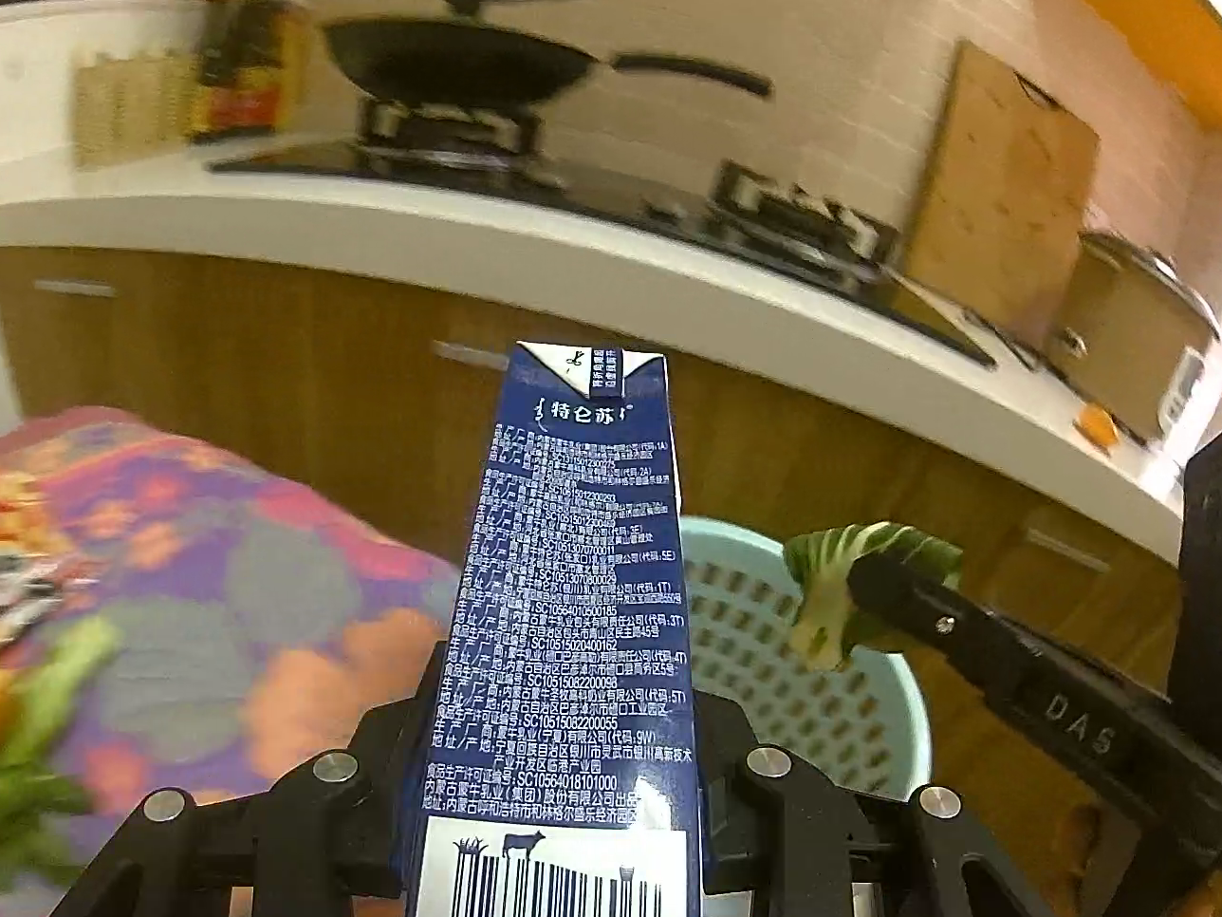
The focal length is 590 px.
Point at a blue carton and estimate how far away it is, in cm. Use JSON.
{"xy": [552, 848], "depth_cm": 6.9}
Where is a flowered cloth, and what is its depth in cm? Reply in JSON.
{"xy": [268, 617], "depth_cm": 20.7}
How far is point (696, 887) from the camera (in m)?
0.063
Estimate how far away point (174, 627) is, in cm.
19.2
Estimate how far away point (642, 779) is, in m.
0.076
